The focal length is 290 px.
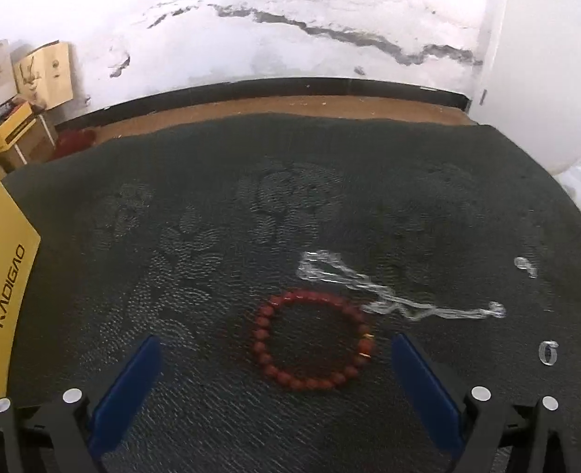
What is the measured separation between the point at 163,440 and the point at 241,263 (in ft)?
0.400

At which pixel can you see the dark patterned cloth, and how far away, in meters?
(225, 441), 0.115 meters

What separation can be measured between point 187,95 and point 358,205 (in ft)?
4.621

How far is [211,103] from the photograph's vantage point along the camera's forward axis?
1.348 metres

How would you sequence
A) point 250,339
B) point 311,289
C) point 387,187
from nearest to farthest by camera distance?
point 250,339 → point 311,289 → point 387,187

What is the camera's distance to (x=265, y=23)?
1.076 metres

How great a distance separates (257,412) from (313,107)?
4.577 ft

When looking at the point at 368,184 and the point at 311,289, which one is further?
the point at 368,184

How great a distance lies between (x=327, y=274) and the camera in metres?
0.183

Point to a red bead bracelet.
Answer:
(311, 341)

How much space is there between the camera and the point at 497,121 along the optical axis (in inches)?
48.42

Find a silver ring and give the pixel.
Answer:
[548,351]

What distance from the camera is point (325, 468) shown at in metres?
0.108

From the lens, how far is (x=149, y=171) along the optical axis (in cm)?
25.2

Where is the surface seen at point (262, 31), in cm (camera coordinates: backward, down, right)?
(-110.9, -98.8, -11.5)

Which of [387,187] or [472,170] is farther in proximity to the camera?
[472,170]

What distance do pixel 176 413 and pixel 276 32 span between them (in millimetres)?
1472

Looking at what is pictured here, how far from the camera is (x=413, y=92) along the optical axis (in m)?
1.421

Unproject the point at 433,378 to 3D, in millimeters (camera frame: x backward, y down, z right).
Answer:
(-77, 46, 48)

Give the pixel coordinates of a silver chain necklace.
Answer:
(384, 292)

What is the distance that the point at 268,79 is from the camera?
1.303m
